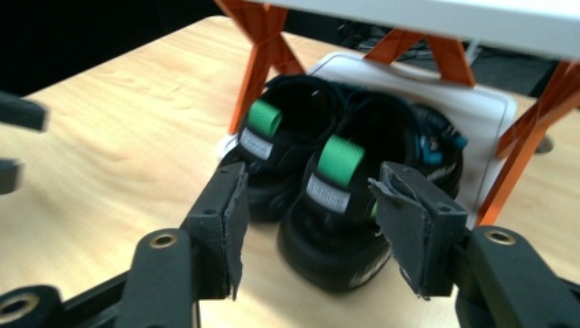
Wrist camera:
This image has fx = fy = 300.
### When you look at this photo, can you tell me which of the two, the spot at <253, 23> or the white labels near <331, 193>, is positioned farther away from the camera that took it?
spot at <253, 23>

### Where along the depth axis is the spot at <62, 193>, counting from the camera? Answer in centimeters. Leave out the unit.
27.8

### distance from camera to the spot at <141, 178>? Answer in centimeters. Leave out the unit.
28.8

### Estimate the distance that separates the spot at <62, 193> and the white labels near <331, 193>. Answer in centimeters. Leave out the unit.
25.9

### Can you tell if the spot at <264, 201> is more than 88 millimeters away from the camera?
Yes

